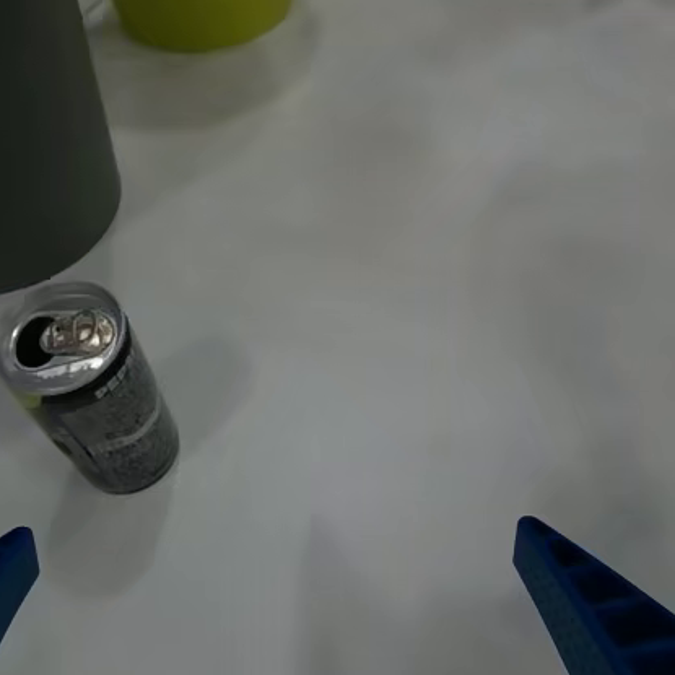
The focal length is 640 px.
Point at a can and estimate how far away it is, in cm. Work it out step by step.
Location: (77, 363)
Edge pixels: (39, 425), (142, 354)
Apparent size = sqrt((142 - 39)^2 + (425 - 354)^2) = 125 px
Physical size: about 4.9 cm
Depth = focal length * physical size / apparent size = 640 * 4.9 / 125 = 25.1 cm
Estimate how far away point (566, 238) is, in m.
0.388
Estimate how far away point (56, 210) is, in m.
0.367
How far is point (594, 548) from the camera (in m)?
0.289
